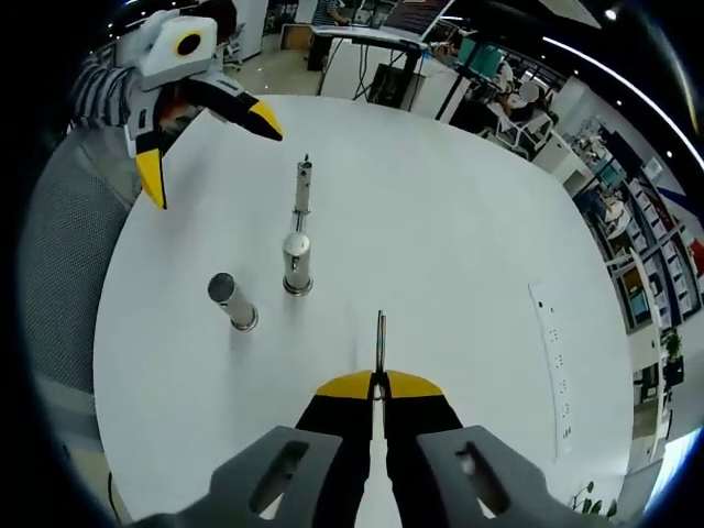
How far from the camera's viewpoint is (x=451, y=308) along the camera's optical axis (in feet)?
0.763

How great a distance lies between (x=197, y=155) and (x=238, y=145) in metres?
0.067

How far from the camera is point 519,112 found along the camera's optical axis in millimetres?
1508

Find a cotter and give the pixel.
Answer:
(380, 340)

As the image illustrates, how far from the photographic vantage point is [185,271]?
0.177 meters

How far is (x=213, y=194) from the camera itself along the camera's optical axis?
22.4 cm

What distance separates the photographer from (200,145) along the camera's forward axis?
258 millimetres

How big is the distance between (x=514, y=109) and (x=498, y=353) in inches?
96.88

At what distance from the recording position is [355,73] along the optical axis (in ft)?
4.521

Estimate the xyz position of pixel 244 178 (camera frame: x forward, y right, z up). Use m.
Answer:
(0.246, -0.151, 0.112)

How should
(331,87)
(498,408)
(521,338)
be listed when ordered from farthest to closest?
(331,87) > (521,338) > (498,408)

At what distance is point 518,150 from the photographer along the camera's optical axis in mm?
2322

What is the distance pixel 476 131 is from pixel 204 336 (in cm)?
247.2

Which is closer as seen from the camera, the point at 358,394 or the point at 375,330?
the point at 358,394

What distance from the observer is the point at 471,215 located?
1.048 ft

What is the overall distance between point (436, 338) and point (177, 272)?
26.4 centimetres

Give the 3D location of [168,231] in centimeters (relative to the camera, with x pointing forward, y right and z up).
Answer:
(18.8, -22.0, 4.2)

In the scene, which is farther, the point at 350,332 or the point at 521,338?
the point at 521,338
